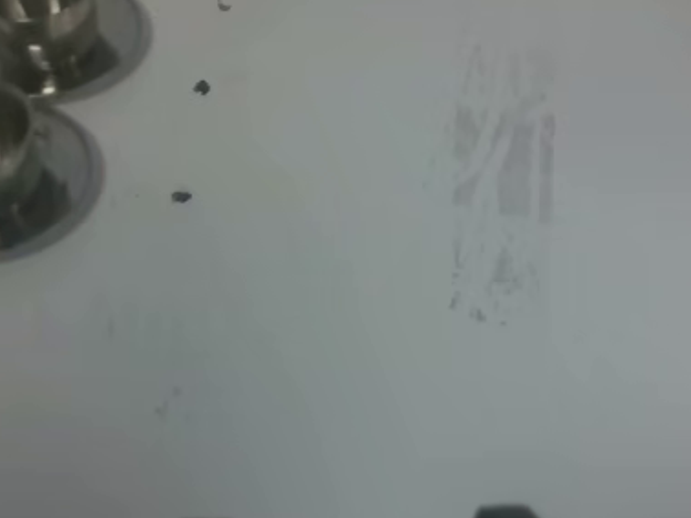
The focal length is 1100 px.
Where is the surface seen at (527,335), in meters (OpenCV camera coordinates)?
(0.072, 0.030, 0.438)

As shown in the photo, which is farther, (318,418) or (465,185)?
(465,185)

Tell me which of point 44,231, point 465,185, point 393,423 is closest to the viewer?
point 393,423

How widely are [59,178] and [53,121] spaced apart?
37 millimetres

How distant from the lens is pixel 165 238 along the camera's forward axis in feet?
1.53

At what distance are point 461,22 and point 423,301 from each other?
174 mm

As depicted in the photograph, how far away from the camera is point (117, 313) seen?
0.44 metres

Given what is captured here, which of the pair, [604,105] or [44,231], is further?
[604,105]

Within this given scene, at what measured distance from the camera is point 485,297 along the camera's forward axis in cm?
44.9

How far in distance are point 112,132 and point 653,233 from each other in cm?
24.4

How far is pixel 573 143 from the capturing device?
0.50m

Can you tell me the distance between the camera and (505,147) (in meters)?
0.50

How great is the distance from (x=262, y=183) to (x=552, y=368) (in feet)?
0.49

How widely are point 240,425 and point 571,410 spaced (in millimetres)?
124

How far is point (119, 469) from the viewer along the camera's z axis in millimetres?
398

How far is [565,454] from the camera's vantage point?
405 mm

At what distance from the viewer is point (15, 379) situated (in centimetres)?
42.1

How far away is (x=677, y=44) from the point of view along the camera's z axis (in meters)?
0.55

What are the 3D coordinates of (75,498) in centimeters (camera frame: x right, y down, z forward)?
(-9.7, 8.6, 39.1)

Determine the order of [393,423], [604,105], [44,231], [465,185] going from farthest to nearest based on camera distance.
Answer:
1. [604,105]
2. [465,185]
3. [44,231]
4. [393,423]

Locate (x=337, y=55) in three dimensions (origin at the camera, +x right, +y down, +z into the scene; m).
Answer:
(-0.004, -0.099, 0.539)

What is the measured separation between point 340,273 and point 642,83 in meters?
0.18

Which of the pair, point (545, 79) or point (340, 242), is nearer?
point (340, 242)
